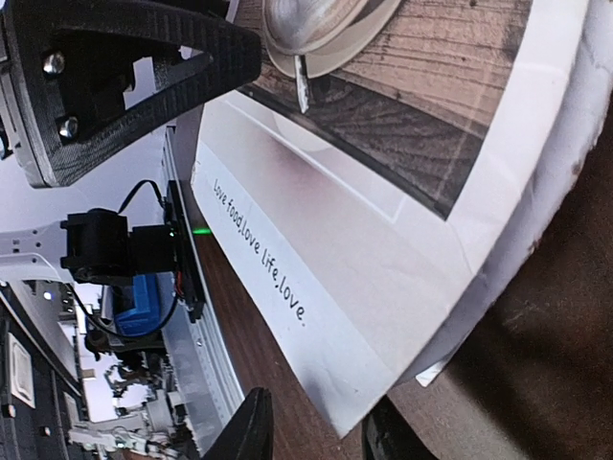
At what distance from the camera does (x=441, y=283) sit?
0.200 ft

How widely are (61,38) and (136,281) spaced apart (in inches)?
28.01

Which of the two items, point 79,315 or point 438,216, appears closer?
point 438,216

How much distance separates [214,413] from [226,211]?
0.367 metres

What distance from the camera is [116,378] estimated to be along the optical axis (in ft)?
7.751

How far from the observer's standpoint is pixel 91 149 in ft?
0.277

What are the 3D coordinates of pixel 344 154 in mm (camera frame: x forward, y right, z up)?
(81, 8, 19)

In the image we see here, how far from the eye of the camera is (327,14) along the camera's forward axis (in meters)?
0.080

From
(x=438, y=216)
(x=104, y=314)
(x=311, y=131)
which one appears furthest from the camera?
(x=104, y=314)

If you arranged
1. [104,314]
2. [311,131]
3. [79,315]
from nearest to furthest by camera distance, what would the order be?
1. [311,131]
2. [104,314]
3. [79,315]

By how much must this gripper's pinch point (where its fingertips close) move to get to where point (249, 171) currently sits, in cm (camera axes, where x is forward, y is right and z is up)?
(2.9, -2.5, 7.6)

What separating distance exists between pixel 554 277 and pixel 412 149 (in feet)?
0.166

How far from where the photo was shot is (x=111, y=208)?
0.581 meters

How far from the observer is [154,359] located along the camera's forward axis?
2.356 metres

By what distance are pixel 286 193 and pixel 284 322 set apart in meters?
0.042

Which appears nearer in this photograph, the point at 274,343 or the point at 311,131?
the point at 311,131

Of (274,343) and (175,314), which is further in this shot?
(175,314)

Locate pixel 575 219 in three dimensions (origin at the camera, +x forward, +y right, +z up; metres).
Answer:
(0.061, 0.065, 0.002)

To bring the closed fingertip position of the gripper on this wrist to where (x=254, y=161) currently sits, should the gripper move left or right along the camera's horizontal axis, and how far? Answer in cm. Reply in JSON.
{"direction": "left", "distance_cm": 2.3}

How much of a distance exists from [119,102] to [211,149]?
5.8 centimetres

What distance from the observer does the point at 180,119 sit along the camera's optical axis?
401 millimetres

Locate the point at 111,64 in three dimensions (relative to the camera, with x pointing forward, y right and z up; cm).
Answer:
(8.8, -6.9, 5.6)

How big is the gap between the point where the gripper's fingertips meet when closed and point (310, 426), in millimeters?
106

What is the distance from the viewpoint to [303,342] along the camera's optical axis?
9.7 cm

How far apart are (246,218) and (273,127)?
37mm

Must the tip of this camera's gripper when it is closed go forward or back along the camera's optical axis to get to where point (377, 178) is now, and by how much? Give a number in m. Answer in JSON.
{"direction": "back", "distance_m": 0.019}

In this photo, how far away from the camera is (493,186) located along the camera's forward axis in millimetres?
51
